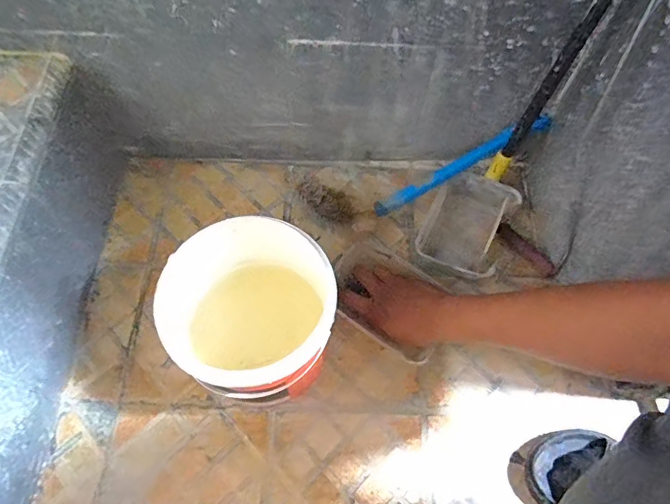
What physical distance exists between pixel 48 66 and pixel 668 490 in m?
0.71

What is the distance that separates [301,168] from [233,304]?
29.1cm

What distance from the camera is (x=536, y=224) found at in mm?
721

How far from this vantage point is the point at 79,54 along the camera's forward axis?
0.59 m

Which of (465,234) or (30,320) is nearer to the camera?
(30,320)

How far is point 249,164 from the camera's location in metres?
0.77

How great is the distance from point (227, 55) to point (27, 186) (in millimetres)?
287

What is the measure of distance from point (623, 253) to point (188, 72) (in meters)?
0.59

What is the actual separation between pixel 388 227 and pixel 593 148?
0.29 meters

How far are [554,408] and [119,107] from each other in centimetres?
73.5

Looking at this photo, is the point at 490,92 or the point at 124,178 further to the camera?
the point at 124,178

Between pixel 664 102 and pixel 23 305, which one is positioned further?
pixel 23 305

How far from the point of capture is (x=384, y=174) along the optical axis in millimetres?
766

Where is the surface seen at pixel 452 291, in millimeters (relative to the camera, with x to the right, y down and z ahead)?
(175, 58, 681)

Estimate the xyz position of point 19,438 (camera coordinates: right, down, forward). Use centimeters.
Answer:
(-34.7, 20.5, 50.7)

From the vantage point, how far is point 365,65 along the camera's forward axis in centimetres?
61.8

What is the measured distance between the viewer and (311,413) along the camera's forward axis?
591 millimetres

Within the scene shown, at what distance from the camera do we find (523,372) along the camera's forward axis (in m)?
0.62

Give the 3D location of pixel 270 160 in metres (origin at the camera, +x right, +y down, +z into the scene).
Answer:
(-0.108, -0.152, 0.766)

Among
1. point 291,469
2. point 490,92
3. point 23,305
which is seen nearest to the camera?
point 23,305

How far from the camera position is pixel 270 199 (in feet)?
2.46

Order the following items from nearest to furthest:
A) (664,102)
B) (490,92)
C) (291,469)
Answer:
(664,102), (291,469), (490,92)

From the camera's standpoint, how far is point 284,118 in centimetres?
68.9
